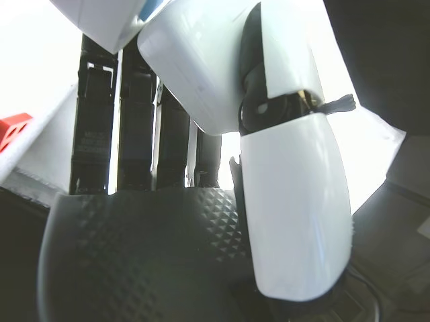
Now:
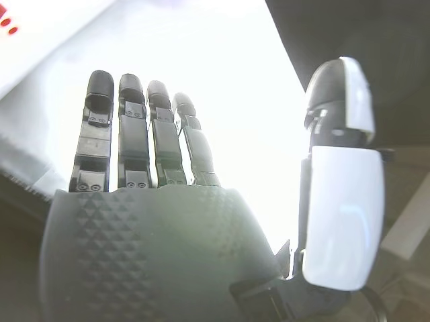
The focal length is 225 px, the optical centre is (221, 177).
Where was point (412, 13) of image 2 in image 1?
out of view
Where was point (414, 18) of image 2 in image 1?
out of view
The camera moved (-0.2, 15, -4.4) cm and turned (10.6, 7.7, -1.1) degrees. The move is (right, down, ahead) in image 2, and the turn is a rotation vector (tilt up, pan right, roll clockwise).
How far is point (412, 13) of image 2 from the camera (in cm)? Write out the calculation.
Same point in image 1: out of view, so can't triangulate
Depth ≈ 56.6 cm
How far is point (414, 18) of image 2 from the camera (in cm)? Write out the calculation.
Same point in image 1: out of view, so can't triangulate
Depth ≈ 57.4 cm
